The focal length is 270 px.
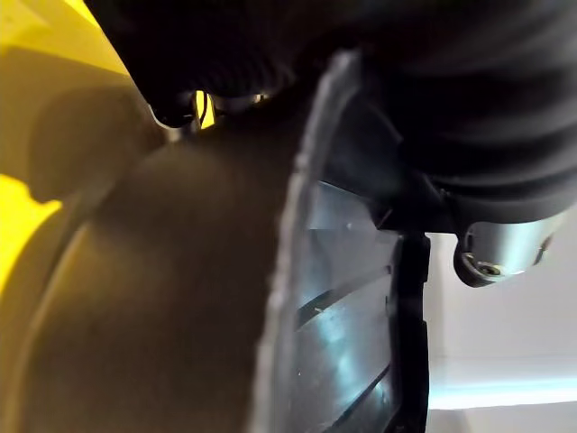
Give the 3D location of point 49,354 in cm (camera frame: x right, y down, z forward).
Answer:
(-5.9, 3.1, 6.5)

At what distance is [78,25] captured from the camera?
12.6cm

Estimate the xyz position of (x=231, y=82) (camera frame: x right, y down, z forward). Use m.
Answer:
(-0.016, -0.036, 0.068)

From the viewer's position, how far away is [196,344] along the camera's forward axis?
5.3 centimetres

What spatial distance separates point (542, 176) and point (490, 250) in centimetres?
4.1

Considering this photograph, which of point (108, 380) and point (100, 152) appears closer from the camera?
point (108, 380)

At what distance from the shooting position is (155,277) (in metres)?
0.061

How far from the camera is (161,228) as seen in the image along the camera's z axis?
0.210 feet

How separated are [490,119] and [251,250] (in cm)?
5.2

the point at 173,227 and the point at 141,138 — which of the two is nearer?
the point at 173,227

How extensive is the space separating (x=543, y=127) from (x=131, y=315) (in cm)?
9.5

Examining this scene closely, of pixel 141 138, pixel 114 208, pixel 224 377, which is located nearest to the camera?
pixel 224 377

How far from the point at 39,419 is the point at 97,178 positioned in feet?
0.233

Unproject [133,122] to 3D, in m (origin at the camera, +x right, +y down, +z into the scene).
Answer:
(-0.060, -0.039, 0.101)

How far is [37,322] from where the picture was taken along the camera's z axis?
0.239ft

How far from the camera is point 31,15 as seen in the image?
111 mm

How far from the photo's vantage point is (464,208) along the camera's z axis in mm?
74

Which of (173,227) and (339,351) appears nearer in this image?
(173,227)

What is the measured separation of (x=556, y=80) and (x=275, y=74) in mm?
53

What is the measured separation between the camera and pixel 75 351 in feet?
0.214

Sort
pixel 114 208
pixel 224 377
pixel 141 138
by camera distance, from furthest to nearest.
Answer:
1. pixel 141 138
2. pixel 114 208
3. pixel 224 377

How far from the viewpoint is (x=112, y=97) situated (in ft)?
0.319

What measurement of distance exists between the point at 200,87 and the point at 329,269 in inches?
2.51
